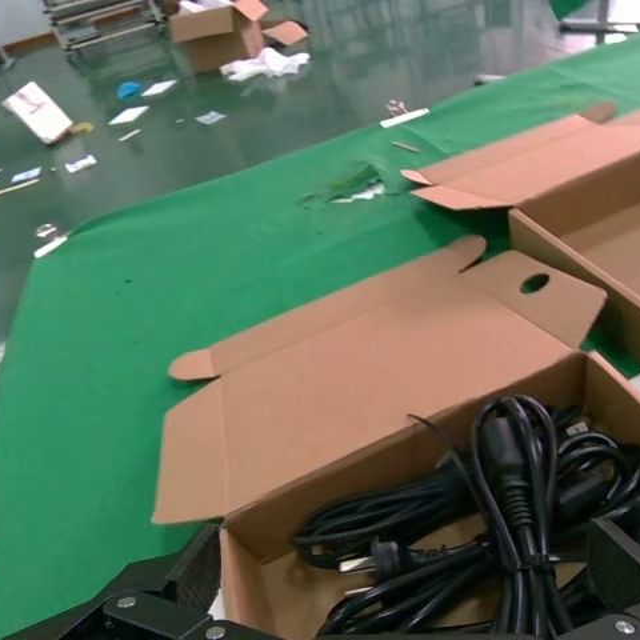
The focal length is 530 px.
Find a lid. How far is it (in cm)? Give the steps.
Location: (319, 383)
Edge pixels: (162, 453), (576, 279)
Size in the image = sqrt((576 - 162)**2 + (453 - 279)**2) = 449 px
True size ~ 32.5 cm
Depth = focal length * true size / size in the image = 530 * 32.5 / 449 = 38.4 cm
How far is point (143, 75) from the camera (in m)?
4.47
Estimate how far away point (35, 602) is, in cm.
33.7
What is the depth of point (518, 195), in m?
0.49
